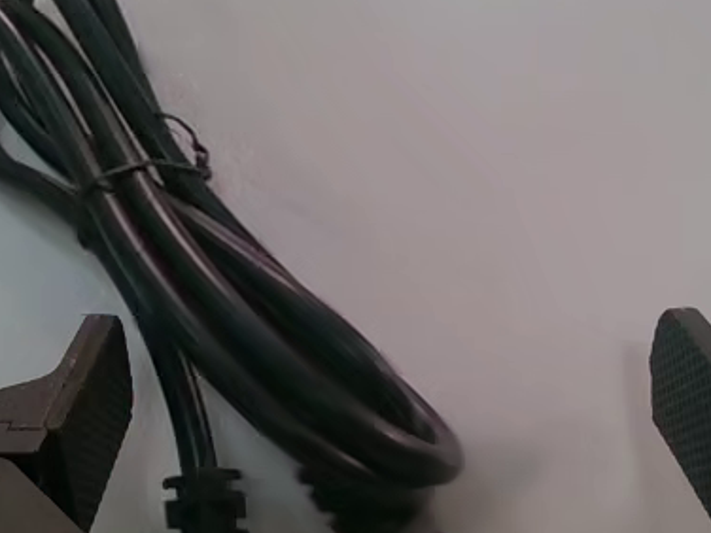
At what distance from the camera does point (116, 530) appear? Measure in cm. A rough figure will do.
17 centimeters
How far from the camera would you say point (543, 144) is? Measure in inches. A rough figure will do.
7 inches
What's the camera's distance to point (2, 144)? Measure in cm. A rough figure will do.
19 centimeters
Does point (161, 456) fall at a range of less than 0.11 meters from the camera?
No
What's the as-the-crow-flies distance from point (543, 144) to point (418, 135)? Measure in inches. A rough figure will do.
1 inch
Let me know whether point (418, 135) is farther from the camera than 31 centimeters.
No
